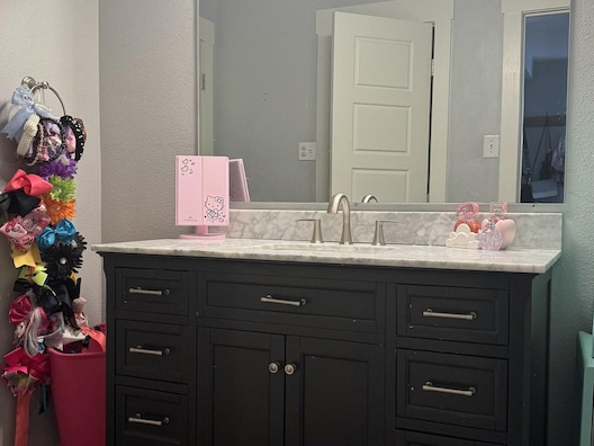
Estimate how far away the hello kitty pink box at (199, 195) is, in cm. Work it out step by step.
Edge pixels: (202, 155), (202, 236)
Real span ≈ 28.3 cm
Span in the image = 236 − 155 = 81 px
Focal length ≈ 700 px
Distance = focal length × real span / span in the image = 700 × 28.3 / 81 = 244.6 cm
